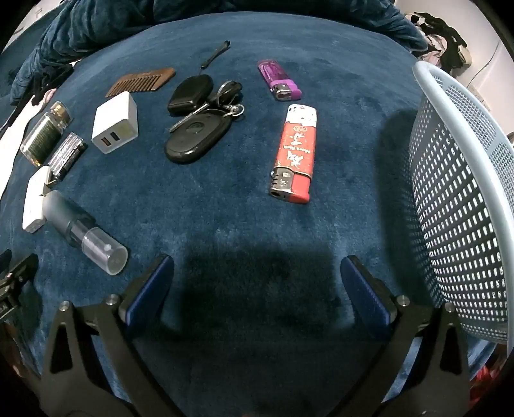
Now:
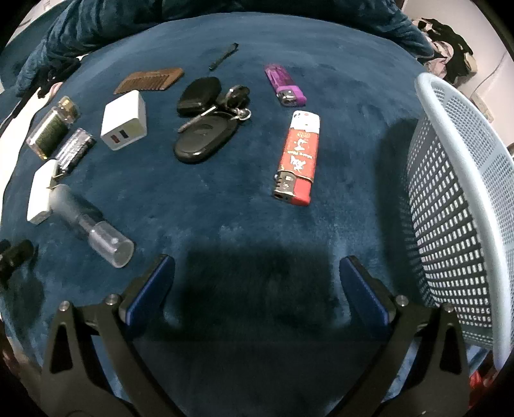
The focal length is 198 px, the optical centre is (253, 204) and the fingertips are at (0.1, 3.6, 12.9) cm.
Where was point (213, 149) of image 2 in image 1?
[206, 148]
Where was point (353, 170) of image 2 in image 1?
[353, 165]
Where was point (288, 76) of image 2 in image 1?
[282, 71]
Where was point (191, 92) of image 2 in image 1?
[183, 90]
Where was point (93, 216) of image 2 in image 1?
[85, 222]
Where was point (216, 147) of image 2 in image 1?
[209, 145]
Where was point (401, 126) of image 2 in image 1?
[400, 118]
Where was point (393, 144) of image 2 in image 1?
[392, 137]
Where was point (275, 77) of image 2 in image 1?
[268, 72]
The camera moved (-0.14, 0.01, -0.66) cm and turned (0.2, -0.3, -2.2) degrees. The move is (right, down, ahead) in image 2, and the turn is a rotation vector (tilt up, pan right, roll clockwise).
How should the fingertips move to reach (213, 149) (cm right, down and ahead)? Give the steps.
Match in image 1: (206, 148)
Lens distortion: small
Corrected for the turn = (206, 148) rotated by (-0.2, 0.3, 2.2) degrees = (209, 147)
Parallax in x = 209 − 213 = -4 px, too small to triangulate
Estimated depth ≈ 14.0 cm
Right of the camera ≈ -3.0 cm
Down from the camera ≈ -4.0 cm
From the fingertips = (right, down, depth) − fingertips = (-3.0, -4.0, 14.0) − (0.1, 3.6, 12.9) = (-3.1, -7.6, 1.1) cm
Would the fingertips close on that exact spot? no
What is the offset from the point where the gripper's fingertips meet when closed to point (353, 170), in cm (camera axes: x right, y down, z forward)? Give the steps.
Match in image 1: (353, 165)
Lens distortion: too large to triangulate
Estimated depth ≈ 13.5 cm
Right of the camera ≈ 7.6 cm
Down from the camera ≈ -2.6 cm
From the fingertips = (right, down, depth) − fingertips = (7.6, -2.6, 13.5) − (0.1, 3.6, 12.9) = (7.5, -6.2, 0.6) cm
Would the fingertips close on that exact spot? no
